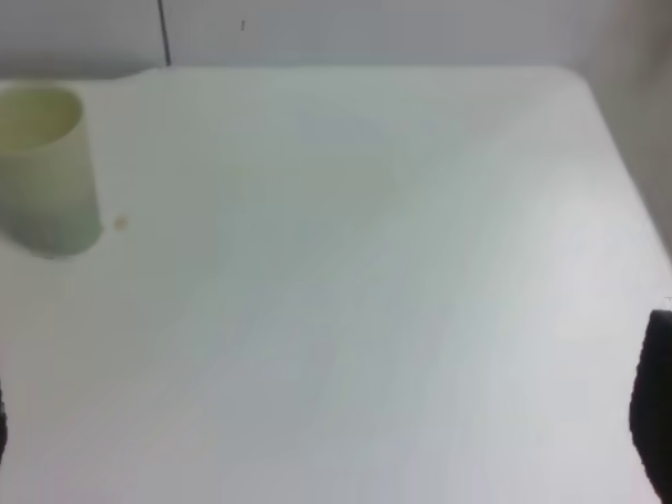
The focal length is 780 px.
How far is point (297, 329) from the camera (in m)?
0.529
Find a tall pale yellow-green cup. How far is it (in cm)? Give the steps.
Pixel: (27, 130)
Opposite edges: (21, 85), (46, 254)
Apparent size = √((46 - 21)² + (254 - 85)²) = 171 px
Real size ≈ 11.7 cm
Distance = focal length · real size / apparent size = 780 · 11.7 / 171 = 53.4 cm
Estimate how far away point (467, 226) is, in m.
0.621
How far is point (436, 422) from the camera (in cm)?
48.3
